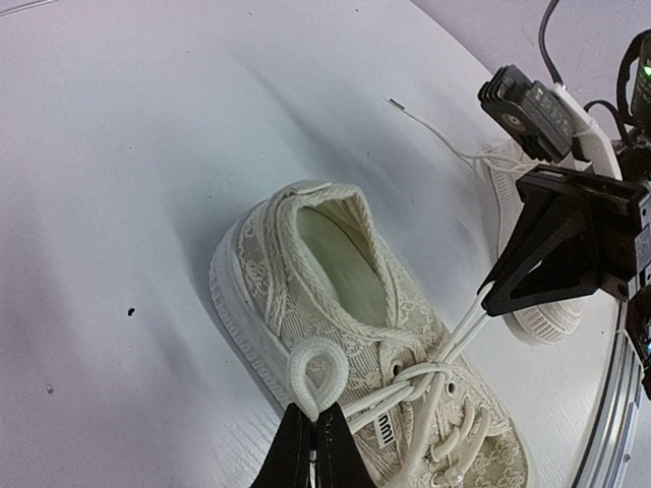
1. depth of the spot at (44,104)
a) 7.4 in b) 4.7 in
a
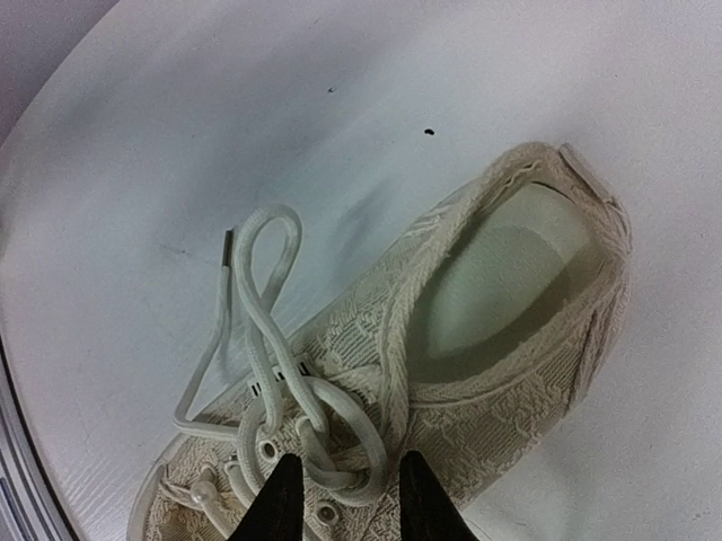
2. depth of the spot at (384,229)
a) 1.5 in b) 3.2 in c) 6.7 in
c
